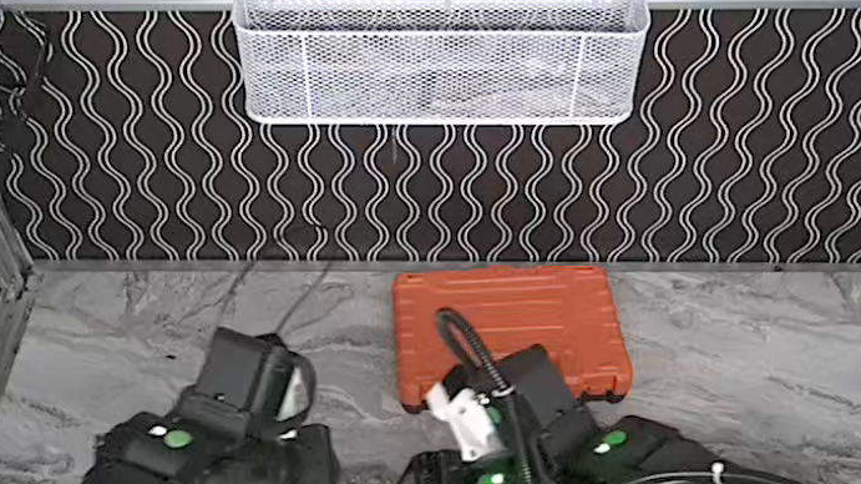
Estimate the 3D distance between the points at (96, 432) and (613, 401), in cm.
60.5
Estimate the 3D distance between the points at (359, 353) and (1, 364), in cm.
44.6
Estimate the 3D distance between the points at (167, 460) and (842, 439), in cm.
82.1
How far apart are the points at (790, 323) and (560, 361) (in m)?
0.337
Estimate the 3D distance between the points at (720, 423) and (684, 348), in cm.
11.7
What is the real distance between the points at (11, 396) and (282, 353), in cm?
58.7
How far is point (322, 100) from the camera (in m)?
0.928
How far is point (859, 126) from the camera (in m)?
1.111
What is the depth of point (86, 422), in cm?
108.0
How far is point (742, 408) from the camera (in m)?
1.097
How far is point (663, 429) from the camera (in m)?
0.654
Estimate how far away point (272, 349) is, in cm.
66.1
